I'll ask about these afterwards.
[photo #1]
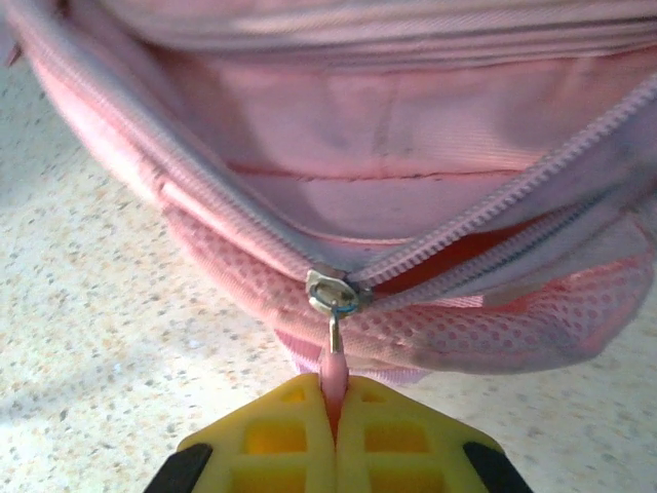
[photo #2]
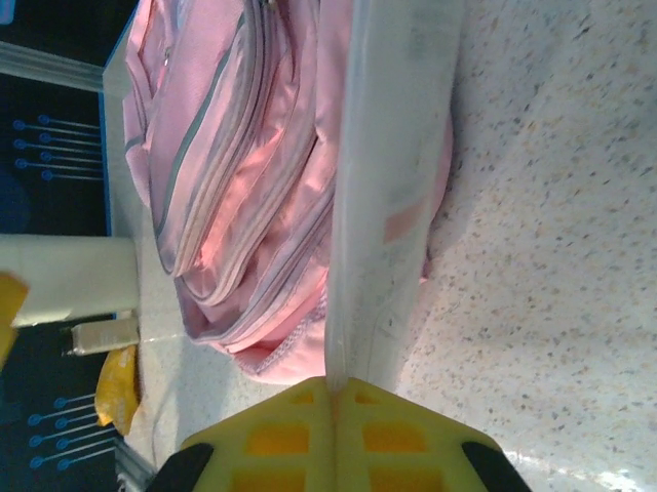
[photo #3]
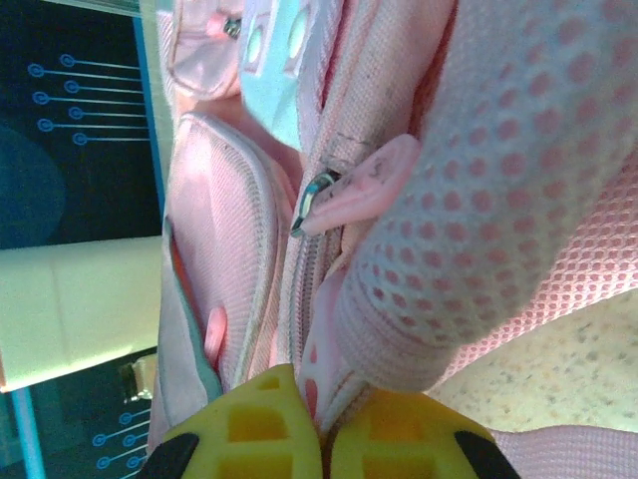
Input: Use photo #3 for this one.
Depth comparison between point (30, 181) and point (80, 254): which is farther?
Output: Point (30, 181) is farther.
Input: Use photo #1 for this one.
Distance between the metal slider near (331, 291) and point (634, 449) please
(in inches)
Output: It's about 5.6 inches.
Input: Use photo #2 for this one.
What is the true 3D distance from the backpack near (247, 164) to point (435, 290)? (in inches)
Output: approx 5.1 inches
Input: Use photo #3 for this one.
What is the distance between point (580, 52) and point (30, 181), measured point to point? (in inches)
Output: That's roughly 25.6 inches.
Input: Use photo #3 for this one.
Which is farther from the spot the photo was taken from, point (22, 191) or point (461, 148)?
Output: That's point (22, 191).
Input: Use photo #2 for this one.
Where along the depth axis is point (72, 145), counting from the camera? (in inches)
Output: 31.2 inches.
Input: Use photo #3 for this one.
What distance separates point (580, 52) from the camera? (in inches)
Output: About 1.6 inches from the camera.
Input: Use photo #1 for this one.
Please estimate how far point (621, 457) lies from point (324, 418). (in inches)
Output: 5.4 inches
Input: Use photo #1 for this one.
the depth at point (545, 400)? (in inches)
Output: Somewhere near 6.0 inches.
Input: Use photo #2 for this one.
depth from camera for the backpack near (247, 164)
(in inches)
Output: 8.8 inches, roughly.
